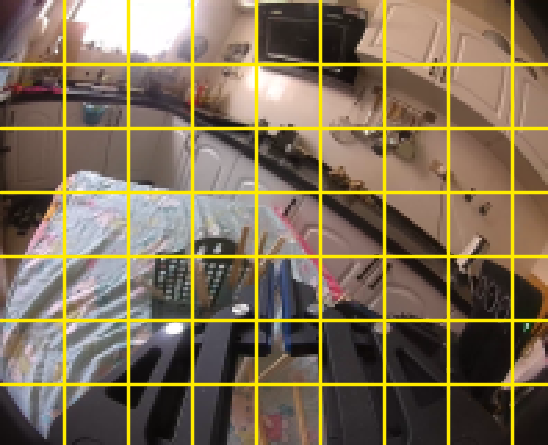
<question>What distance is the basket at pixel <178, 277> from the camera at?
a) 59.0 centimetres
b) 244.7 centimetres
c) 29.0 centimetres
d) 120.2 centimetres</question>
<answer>c)</answer>
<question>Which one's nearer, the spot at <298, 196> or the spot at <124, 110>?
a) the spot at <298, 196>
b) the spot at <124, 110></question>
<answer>a)</answer>
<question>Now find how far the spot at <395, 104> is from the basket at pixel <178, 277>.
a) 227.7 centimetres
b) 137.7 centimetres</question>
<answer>b)</answer>
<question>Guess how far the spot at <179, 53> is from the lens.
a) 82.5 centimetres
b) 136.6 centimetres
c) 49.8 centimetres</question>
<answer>b)</answer>
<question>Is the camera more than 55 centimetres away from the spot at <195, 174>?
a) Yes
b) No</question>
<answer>a)</answer>
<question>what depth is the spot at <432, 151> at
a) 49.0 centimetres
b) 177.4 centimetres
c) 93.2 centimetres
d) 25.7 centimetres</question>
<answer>c)</answer>
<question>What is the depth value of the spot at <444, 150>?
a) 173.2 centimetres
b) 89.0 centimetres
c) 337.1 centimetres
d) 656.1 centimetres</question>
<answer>b)</answer>
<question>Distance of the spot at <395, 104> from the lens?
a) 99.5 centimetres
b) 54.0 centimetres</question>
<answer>a)</answer>
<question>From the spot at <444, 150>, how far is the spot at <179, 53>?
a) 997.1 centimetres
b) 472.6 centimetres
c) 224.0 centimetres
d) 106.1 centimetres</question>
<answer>c)</answer>
